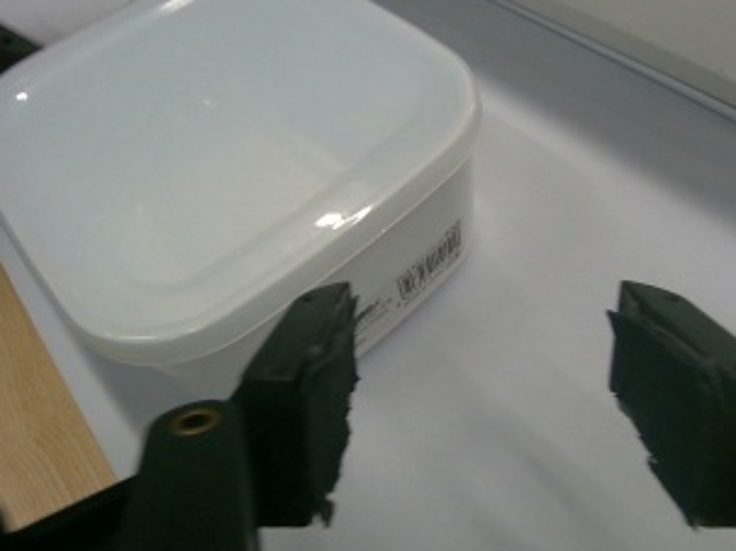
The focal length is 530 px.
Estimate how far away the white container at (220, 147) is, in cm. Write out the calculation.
True span ≈ 11.5 cm
Edges: (43, 280), (464, 70)
Span in pixels = √((464 - 43)² + (280 - 70)²) = 470 px
Distance from the camera = focal length × true span / span in pixels = 530 × 11.5 / 470 = 13.0 cm
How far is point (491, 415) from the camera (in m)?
0.16
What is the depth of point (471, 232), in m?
0.18
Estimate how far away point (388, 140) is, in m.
0.14
